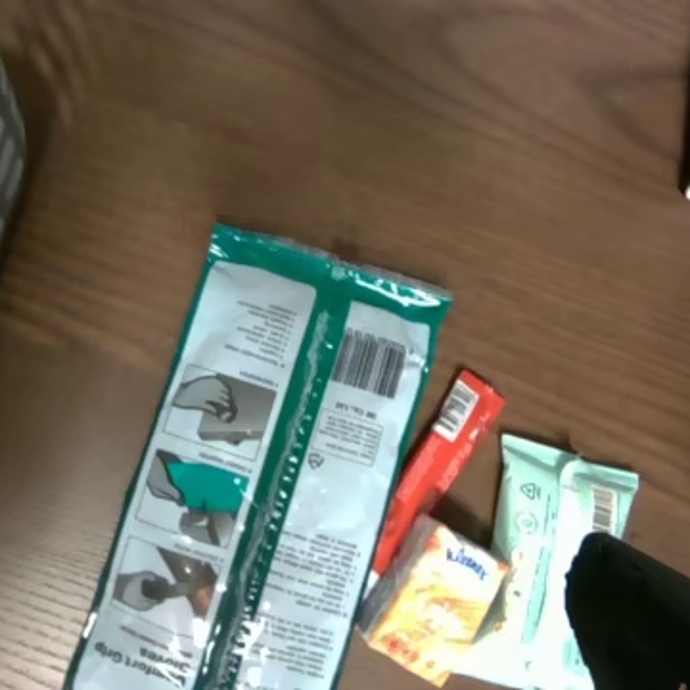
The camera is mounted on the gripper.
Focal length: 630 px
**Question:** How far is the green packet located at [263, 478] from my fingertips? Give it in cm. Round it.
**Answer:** About 24 centimetres from the green packet located at [263, 478].

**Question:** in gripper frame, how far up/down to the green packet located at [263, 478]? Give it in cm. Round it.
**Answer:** For the arm to point straight at the green packet located at [263, 478], its up/down shift in gripper coordinates is 14 centimetres down.

